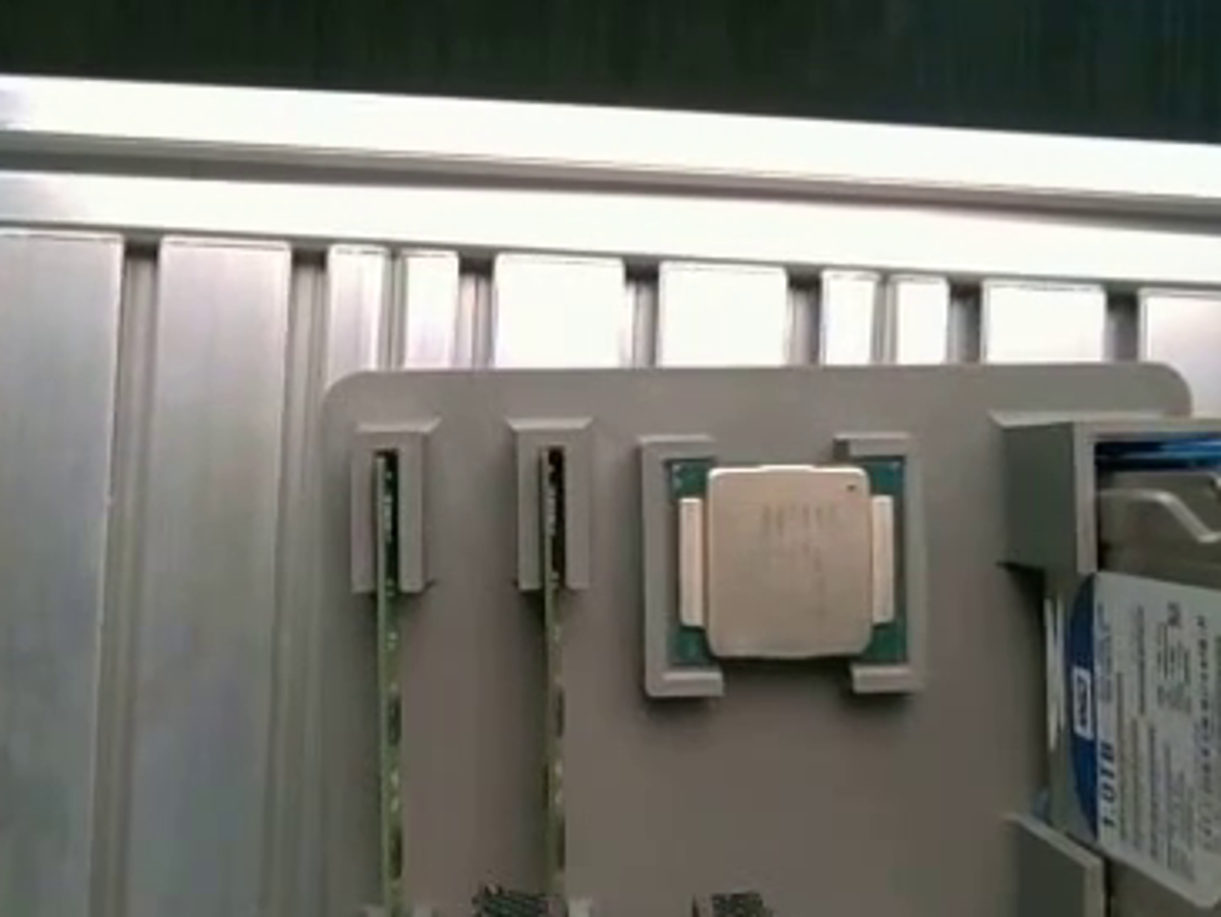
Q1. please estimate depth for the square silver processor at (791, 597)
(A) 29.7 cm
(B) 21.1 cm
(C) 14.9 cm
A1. (A)

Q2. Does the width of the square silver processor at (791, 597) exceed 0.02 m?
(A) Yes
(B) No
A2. (A)

